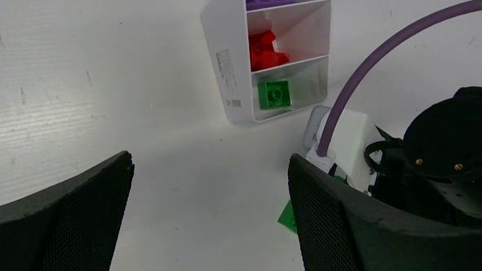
Sideways move to line up with the tray seen at (x=226, y=45), please. Answer in a sentence.
The lateral offset of the tray seen at (x=226, y=45) from the gripper fingertips is 0.9 cm right.
How far ahead along the tool axis is the tray seen at (x=226, y=45) from the TCP? Answer in a sentence.
Ignoring sideways offset, the tray seen at (x=226, y=45) is ahead of the fingertips along the approach axis by 18.3 cm.
